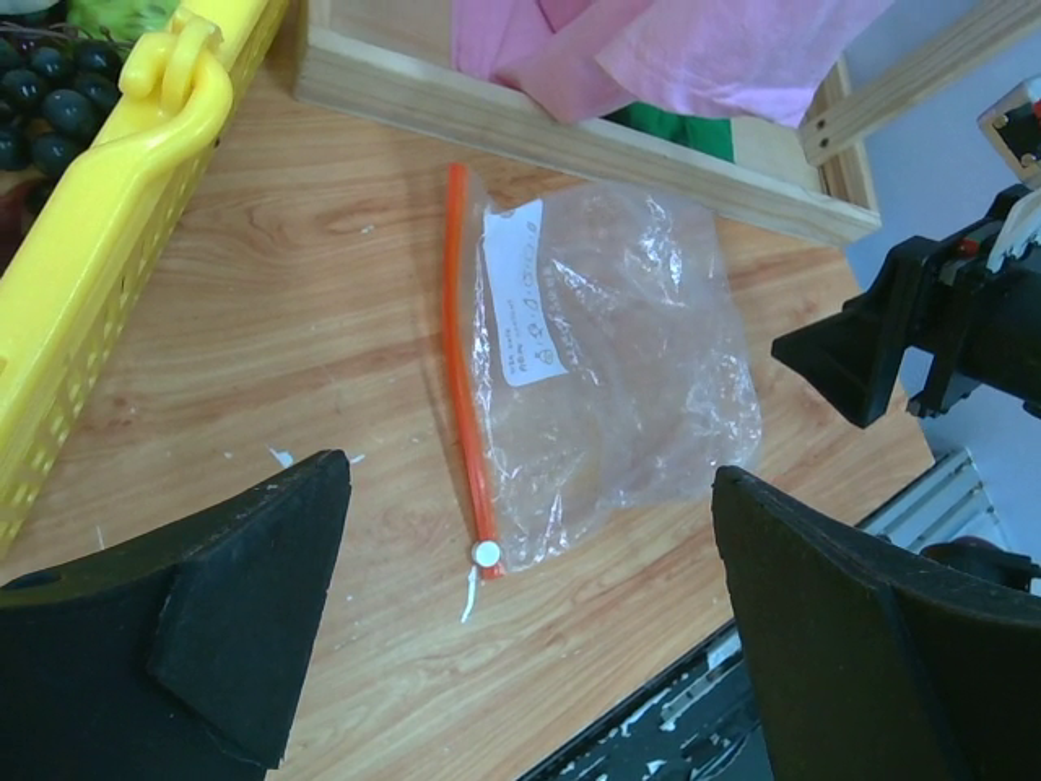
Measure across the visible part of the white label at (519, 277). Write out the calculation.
Physical span ≈ 10.7 cm
Endpoints: (510, 213), (534, 380)
Apparent span = √((534 − 510)² + (380 − 213)²) = 169 px
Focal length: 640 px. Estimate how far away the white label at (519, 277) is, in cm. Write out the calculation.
Depth = focal length × physical span ÷ apparent span = 640 × 10.7 ÷ 169 = 40.5 cm
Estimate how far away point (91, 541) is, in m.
0.303
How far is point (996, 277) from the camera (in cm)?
27.7
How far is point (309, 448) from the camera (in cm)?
36.5
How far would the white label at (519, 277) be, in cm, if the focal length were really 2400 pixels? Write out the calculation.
Depth = focal length × physical span ÷ apparent span = 2400 × 10.7 ÷ 169 = 152.0 cm
